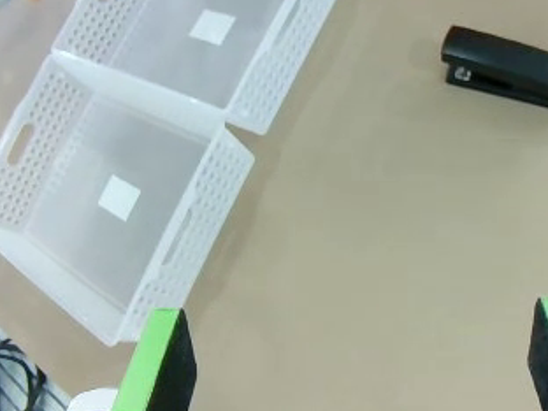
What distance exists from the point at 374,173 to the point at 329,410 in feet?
0.65

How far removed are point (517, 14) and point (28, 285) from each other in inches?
23.14

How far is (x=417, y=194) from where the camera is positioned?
50.2cm

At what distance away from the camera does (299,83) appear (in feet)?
1.94

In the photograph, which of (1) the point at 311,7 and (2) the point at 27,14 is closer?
(1) the point at 311,7

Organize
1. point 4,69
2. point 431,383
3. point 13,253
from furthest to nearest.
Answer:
point 4,69 > point 13,253 > point 431,383

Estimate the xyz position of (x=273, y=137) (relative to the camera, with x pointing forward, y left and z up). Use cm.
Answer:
(58.8, 0.1, 6.2)

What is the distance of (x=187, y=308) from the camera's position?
579 mm

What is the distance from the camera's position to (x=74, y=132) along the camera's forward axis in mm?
727

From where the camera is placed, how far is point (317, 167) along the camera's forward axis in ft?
1.82

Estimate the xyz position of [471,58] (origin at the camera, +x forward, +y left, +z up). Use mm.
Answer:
(456, -148, 110)

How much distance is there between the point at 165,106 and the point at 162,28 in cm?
15.7

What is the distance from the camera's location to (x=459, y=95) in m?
0.51

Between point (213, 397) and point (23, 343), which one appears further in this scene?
point (23, 343)

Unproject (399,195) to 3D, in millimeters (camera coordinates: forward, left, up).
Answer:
(509, -101, 7)

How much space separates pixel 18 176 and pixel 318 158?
0.37 metres

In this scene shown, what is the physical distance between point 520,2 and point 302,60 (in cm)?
21.1

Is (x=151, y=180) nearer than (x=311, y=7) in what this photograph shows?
No

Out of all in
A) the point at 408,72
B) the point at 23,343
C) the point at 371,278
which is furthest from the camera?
the point at 23,343

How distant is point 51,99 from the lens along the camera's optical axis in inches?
27.55

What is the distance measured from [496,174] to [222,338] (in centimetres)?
27.1

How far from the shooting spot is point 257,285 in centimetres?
55.1

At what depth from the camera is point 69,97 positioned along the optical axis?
0.71 m
